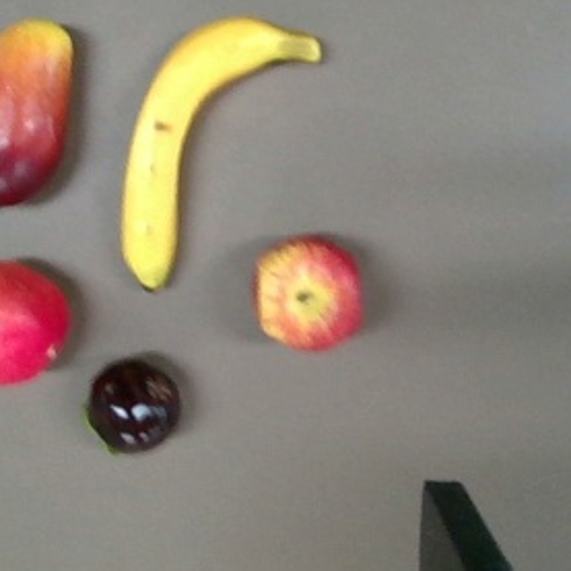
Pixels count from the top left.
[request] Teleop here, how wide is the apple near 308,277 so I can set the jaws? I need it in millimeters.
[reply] 63mm
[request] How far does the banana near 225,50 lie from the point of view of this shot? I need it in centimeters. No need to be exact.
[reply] 49cm
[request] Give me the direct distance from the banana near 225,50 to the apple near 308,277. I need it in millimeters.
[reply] 147mm
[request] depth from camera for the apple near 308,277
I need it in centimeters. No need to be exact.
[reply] 47cm
